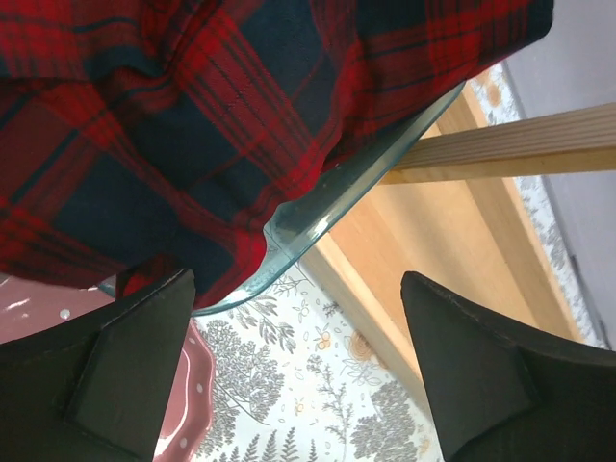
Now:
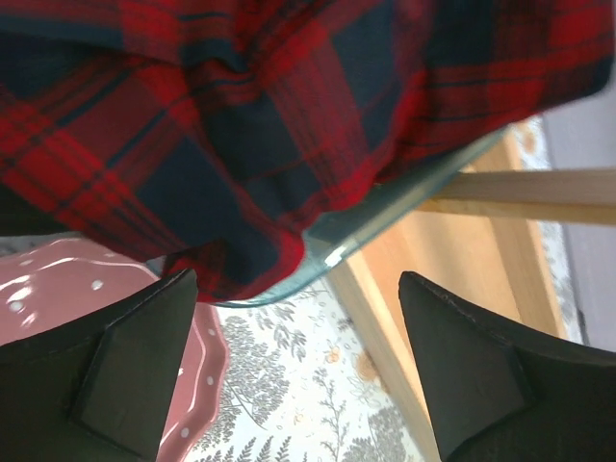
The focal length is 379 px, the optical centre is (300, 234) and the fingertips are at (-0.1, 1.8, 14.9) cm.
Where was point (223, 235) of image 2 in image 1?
[165, 250]
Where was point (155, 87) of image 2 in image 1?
[66, 107]
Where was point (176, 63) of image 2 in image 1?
[81, 78]
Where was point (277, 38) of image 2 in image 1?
[186, 34]
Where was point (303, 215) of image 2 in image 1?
[259, 210]
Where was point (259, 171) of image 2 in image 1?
[200, 175]
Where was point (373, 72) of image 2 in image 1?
[297, 53]
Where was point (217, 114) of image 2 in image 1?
[138, 124]
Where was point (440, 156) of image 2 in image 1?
[393, 126]
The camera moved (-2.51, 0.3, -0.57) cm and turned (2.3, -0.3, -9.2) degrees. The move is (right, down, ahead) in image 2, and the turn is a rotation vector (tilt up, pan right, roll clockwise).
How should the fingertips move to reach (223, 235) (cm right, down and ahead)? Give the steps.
Same point in image 1: (165, 250)
Lens distortion: small
Without the rotation = (165, 250) rotated by (-2.3, 0.3, 9.2) degrees = (165, 244)
Parallax in x = 165 - 223 = -58 px
Pixels from centre = 165 - 300 = -135 px
Depth = (focal length × move right - pixels from centre × move ahead) / parallax = (379 × (-2.51) - (-135) × (-0.57)) / (-58) = (-951.29 - 76.95) / (-58) = -1028.24 / (-58) = 17.7 cm
Right of the camera = (x - centre x) × depth / focal length = (223 - 300) × 17.7 / 379 = -3.6 cm
Down from the camera = (y - centre y) × depth / focal length = (235 - 234) × 17.7 / 379 = 0.0 cm
From the fingertips = (right, down, depth) - fingertips = (-3.6, 0.0, 17.7) - (-0.1, 1.8, 14.9) = (-3.5, -1.8, 2.8) cm
Between the fingers? no
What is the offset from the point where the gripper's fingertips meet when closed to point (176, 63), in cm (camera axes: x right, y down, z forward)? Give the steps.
Same point in image 1: (81, 78)
Lens distortion: small
Without the rotation = (81, 78) rotated by (-2.3, 0.3, 9.2) degrees = (113, 64)
Parallax in x = 113 - 176 = -63 px
Pixels from centre = 113 - 300 = -187 px
Depth = (focal length × move right - pixels from centre × move ahead) / parallax = (379 × (-2.51) - (-187) × (-0.57)) / (-63) = (-951.29 - 106.59) / (-63) = -1057.88 / (-63) = 16.8 cm
Right of the camera ≈ -5.6 cm
Down from the camera ≈ -7.7 cm
From the fingertips = (right, down, depth) - fingertips = (-5.6, -7.7, 16.8) - (-0.1, 1.8, 14.9) = (-5.5, -9.5, 1.9) cm
Between the fingers? no
